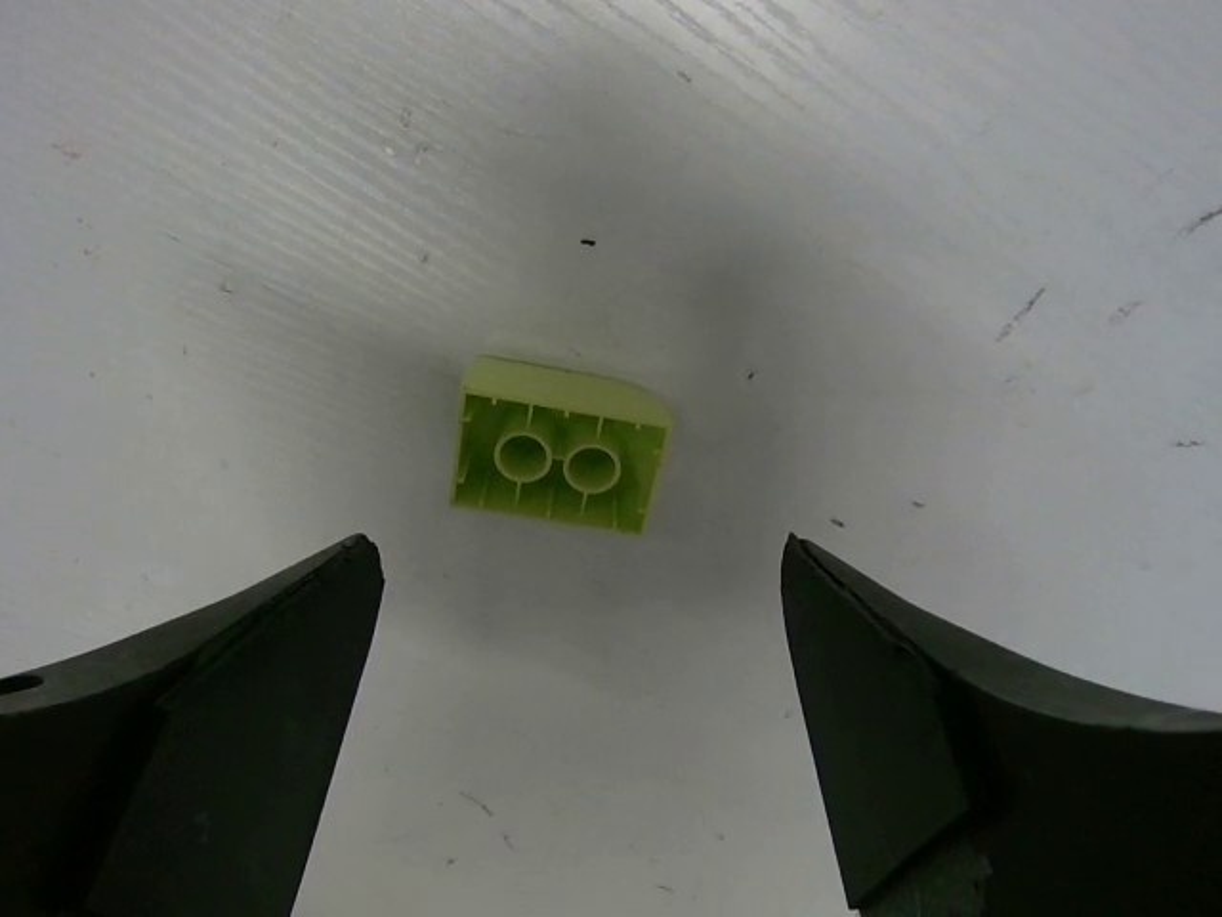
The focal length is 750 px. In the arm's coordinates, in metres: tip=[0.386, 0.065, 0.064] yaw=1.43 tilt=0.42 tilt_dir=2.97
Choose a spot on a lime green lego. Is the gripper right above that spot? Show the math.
Lime green lego: pixel (558, 444)
Going straight down, the gripper lands at: (583, 488)
Error right in the picture ≈ -0.006 m
Error up in the picture ≈ 0.010 m
Picture right, in the arm's axes = (cos(yaw), sin(yaw)) = (cos(1.43), sin(1.43)) = (0.140, 0.990)
Picture up, in the arm's axes = (-sin(yaw), cos(yaw)) = (-0.990, 0.140)
Move = error right · picture right + error up · picture up = -0.006 · (0.140, 0.990) + 0.010 · (-0.990, 0.140) = (-0.011, -0.005) m
Goal = tip + move = (0.386, 0.065) + (-0.011, -0.005) = (0.375, 0.060) m
Distance to move = √((-0.011)² + (-0.005)²) = 0.012 m
Lined up (within 0.02 m)? 0.012 < 0.02, so yes
